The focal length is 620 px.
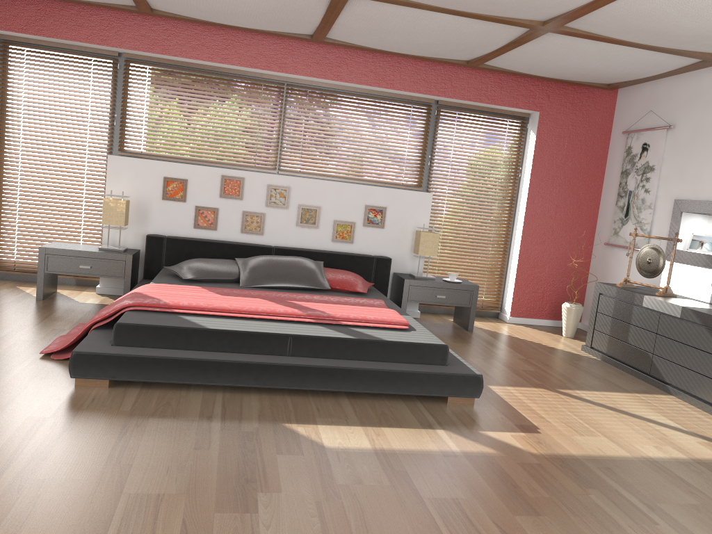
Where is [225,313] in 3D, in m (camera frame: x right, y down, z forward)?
(-0.77, 0.28, 3.62)

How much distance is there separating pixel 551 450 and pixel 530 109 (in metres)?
3.93

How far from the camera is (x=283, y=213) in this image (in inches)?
219

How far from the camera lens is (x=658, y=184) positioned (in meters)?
5.42

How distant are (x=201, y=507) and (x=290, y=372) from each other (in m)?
1.20

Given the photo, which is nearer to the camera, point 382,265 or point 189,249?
point 189,249

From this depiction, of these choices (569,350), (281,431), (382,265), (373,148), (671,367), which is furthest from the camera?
(373,148)

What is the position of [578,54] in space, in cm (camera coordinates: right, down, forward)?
(168, -160, 465)

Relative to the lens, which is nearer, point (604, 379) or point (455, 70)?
point (604, 379)

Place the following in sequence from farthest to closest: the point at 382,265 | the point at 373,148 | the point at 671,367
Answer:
1. the point at 373,148
2. the point at 382,265
3. the point at 671,367

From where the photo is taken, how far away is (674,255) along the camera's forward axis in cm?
473

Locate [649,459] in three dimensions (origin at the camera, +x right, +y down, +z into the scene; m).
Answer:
(1.43, 0.94, 2.99)

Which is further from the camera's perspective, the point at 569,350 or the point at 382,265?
the point at 382,265

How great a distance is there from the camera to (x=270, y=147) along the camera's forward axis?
5758 mm

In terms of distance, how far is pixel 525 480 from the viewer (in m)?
2.60

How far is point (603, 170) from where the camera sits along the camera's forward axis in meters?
6.21

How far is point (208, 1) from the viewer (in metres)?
4.32

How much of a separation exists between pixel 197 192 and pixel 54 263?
129cm

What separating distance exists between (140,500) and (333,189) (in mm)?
3871

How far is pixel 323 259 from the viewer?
5508 millimetres

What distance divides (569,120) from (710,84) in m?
1.37

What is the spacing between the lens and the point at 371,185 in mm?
6001

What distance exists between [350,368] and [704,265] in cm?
314
